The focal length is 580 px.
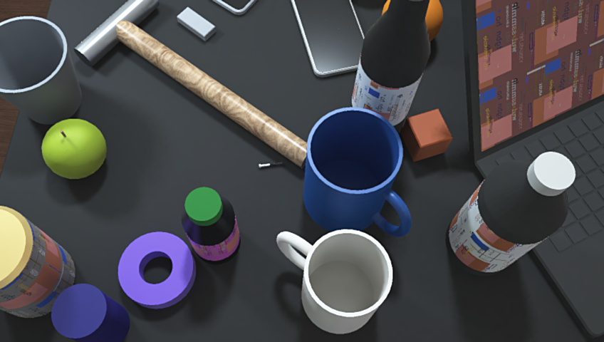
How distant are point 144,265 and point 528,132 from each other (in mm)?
421

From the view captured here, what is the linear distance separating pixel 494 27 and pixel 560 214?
0.18 metres

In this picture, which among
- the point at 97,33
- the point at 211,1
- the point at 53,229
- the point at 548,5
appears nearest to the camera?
the point at 548,5

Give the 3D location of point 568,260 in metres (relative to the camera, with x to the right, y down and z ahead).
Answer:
(0.262, 0.088, 0.566)

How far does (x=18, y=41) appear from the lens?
595 millimetres

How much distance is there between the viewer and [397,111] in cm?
56.3

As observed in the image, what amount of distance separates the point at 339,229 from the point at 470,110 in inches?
6.90

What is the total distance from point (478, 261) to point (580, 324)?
0.12 metres

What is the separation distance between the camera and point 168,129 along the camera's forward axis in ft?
2.06

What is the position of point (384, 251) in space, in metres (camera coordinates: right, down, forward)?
(0.069, 0.067, 0.481)

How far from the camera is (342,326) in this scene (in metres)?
0.51

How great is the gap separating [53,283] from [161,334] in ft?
0.35

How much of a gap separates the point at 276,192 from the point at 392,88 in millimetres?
166

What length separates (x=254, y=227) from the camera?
584 mm

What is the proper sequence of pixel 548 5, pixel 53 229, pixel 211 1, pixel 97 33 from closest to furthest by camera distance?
pixel 548 5 → pixel 53 229 → pixel 97 33 → pixel 211 1

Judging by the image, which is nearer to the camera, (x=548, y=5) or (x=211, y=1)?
(x=548, y=5)

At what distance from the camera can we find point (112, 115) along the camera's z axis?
63.2 centimetres

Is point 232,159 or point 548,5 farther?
point 232,159

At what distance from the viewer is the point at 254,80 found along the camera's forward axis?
0.66 metres

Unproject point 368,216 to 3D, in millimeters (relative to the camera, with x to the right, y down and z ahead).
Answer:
(64, 44, 552)

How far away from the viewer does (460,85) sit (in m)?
0.66

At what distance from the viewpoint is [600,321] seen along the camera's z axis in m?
0.54
